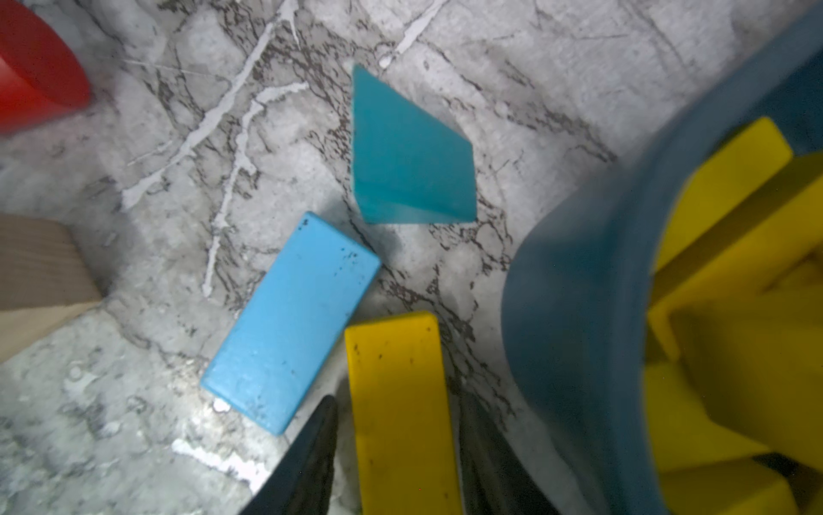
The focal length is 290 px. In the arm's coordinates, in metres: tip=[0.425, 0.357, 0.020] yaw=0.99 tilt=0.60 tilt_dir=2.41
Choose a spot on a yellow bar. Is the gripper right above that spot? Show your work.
Yellow bar: at (392, 352)
Going straight down, the gripper lands at: (402, 414)
Error right in the picture ≈ -0.004 m
Error up in the picture ≈ 0.021 m
Picture right, in the arm's axes = (cos(yaw), sin(yaw)) = (cos(0.99), sin(0.99)) = (0.549, 0.836)
Picture up, in the arm's axes = (-sin(yaw), cos(yaw)) = (-0.836, 0.549)
Move = error right × picture right + error up × picture up = -0.004 × (0.549, 0.836) + 0.021 × (-0.836, 0.549) = (-0.020, 0.008) m
Goal = tip + move = (0.425, 0.357) + (-0.020, 0.008) = (0.405, 0.365) m
Distance to move = √((-0.020)² + 0.008²) = 0.022 m
Lined up (within 0.02 m)? 0.022 ≥ 0.02, so no
